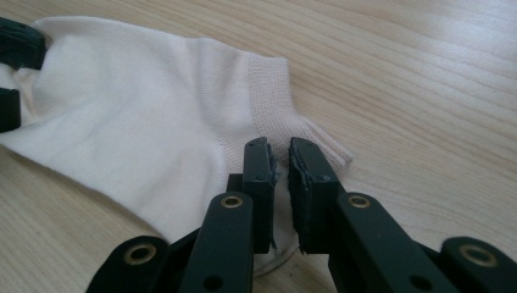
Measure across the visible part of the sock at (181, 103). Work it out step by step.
Actual size ≈ 8.0 cm
Opposite edges: (123, 206), (217, 42)
Size in pixels = sqrt((217 - 123)^2 + (206 - 42)^2) = 189 px
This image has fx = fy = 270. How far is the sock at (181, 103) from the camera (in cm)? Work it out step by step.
Depth = focal length * actual size / size in pixels = 270 * 8.0 / 189 = 11.4 cm
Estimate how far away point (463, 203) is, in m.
0.103
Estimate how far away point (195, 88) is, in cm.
12.0
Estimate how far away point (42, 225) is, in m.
0.117
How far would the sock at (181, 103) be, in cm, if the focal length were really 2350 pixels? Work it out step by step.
Depth = focal length * actual size / size in pixels = 2350 * 8.0 / 189 = 99.5 cm
